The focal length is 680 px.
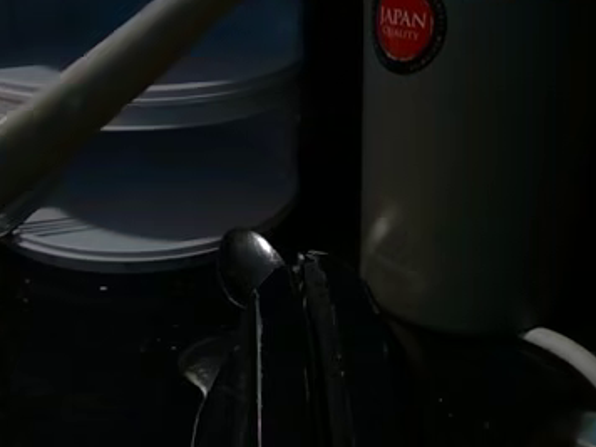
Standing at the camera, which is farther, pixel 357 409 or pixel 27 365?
pixel 27 365

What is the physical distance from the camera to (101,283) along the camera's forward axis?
40.8cm

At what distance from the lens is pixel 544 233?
336 mm

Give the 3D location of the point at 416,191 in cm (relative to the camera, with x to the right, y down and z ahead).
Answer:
(5.5, -1.5, 32.4)

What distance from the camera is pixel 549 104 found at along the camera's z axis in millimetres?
301

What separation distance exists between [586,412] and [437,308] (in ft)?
0.262

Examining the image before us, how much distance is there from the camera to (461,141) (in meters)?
0.309

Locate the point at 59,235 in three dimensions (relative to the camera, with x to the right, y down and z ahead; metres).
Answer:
(-0.151, 0.007, 0.420)

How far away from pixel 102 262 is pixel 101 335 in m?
0.067

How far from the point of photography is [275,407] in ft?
0.242

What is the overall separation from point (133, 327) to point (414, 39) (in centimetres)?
20.9

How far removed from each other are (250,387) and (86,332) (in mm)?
308

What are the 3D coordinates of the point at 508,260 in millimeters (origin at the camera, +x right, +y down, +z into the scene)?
(100, 17, 334)

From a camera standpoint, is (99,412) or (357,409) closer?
(357,409)

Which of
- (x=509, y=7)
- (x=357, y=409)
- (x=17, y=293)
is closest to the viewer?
(x=357, y=409)

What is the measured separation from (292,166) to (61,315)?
190 mm

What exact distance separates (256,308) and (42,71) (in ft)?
1.237

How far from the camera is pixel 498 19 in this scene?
11.01 inches

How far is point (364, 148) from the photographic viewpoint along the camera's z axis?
342 millimetres

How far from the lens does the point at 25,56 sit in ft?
1.373

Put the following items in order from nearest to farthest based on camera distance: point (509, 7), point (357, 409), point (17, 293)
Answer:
point (357, 409) → point (509, 7) → point (17, 293)

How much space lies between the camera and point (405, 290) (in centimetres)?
34.5

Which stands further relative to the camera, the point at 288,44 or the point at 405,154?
the point at 288,44
